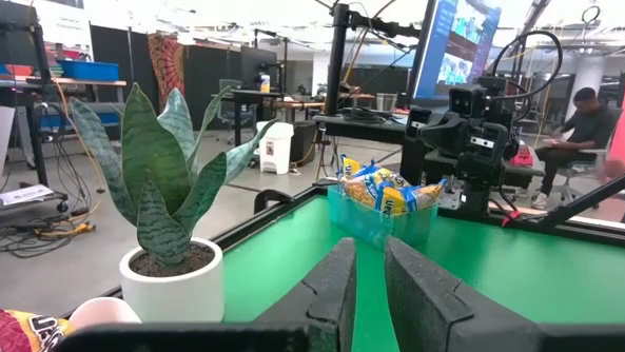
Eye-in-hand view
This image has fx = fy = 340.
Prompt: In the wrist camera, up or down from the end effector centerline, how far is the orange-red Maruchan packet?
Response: Down: 0.096 meters.

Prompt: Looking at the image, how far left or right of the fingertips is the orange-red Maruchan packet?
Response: Left: 0.200 meters.

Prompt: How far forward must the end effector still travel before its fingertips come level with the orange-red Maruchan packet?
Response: 0.069 meters.

